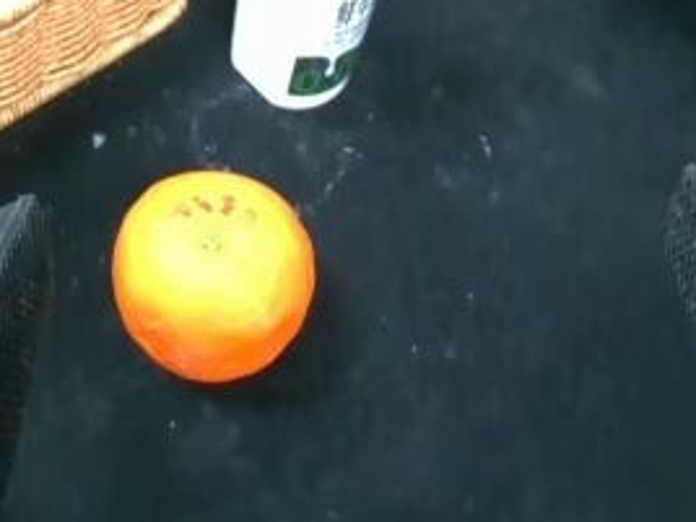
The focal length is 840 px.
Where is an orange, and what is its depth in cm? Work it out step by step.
Location: (211, 268)
Edges: (212, 172), (212, 380)
Size in the image = 380 − 172 = 208 px
Real size ≈ 7.2 cm
Distance = focal length × real size / size in the image = 840 × 7.2 / 208 = 29.1 cm
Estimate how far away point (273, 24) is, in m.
0.350
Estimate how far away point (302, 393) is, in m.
0.328
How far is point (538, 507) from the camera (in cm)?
32.2
